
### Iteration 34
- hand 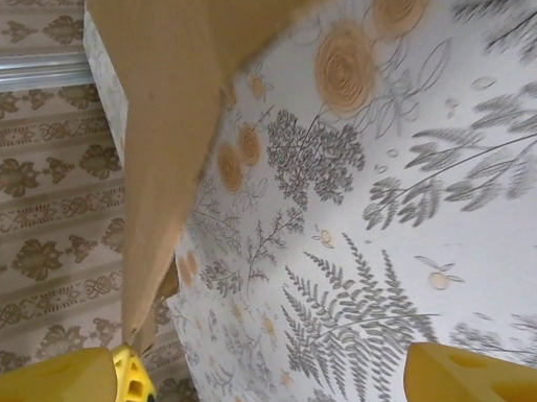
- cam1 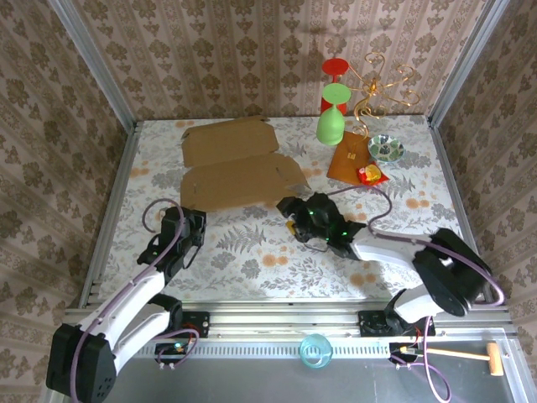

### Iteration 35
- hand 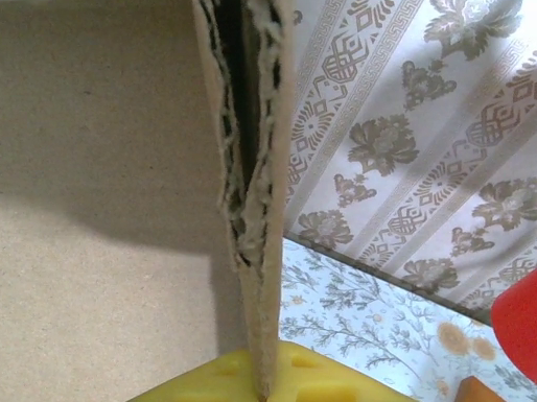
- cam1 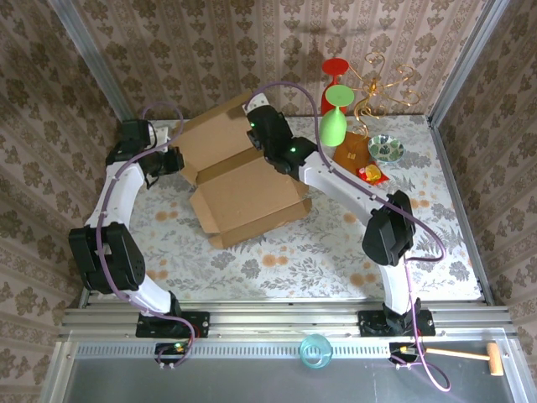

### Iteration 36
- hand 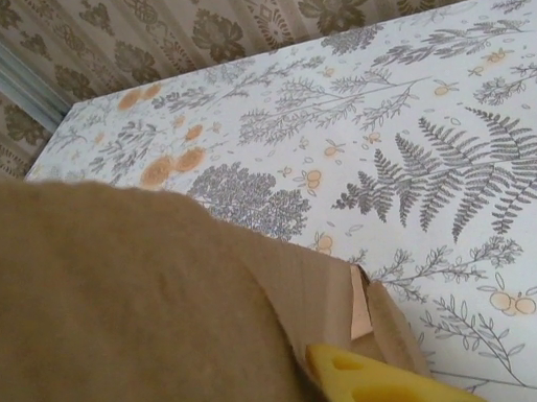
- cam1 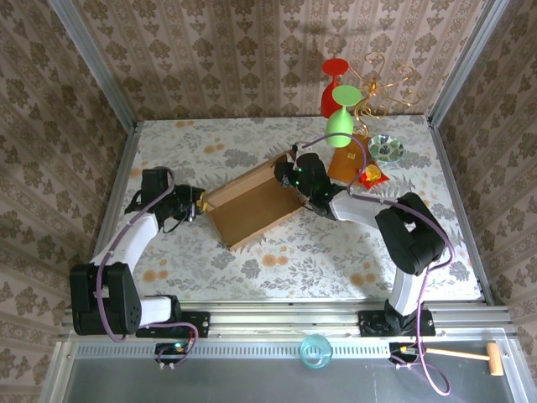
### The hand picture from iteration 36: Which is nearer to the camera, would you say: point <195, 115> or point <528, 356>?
Point <528, 356>.

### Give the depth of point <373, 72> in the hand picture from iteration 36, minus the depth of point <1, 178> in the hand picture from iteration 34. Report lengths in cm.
-29.6 centimeters.

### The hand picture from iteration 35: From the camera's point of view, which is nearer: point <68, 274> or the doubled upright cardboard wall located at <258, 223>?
The doubled upright cardboard wall located at <258, 223>.

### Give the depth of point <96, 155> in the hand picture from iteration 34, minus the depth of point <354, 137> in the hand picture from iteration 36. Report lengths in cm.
40.6 centimeters.

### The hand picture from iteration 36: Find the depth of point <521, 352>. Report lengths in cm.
18.7 centimeters.

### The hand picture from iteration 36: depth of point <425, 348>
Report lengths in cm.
20.6 centimeters.

